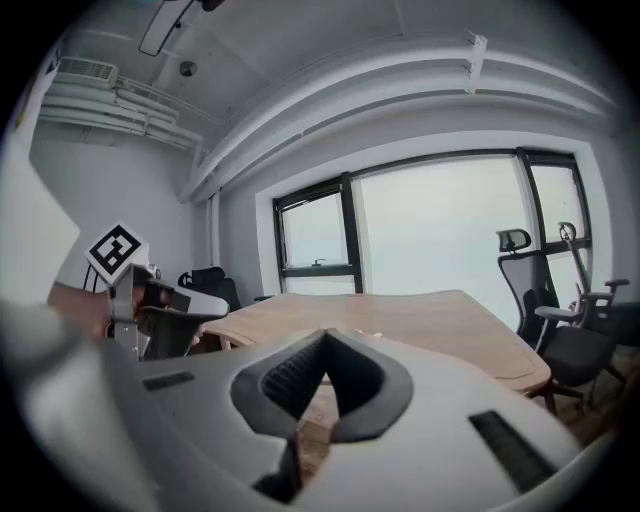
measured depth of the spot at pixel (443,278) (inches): 40.8
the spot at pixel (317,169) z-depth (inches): 47.3
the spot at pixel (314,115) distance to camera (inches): 32.0
